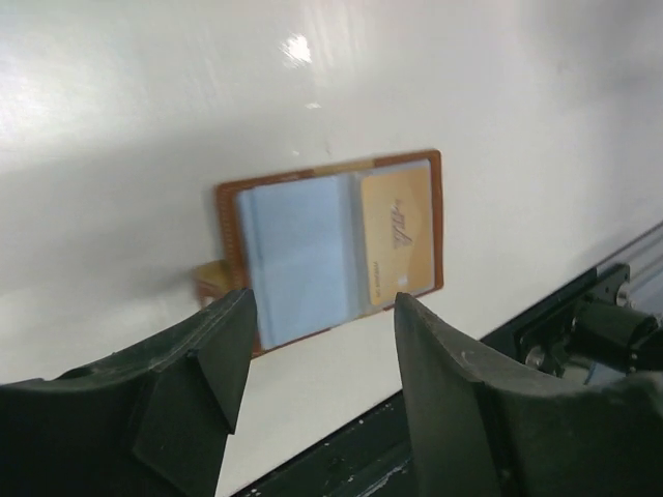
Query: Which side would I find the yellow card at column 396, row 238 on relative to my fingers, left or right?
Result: right
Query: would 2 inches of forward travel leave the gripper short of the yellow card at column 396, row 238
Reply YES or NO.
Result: YES.
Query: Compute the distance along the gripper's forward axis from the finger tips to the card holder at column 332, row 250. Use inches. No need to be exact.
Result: 3
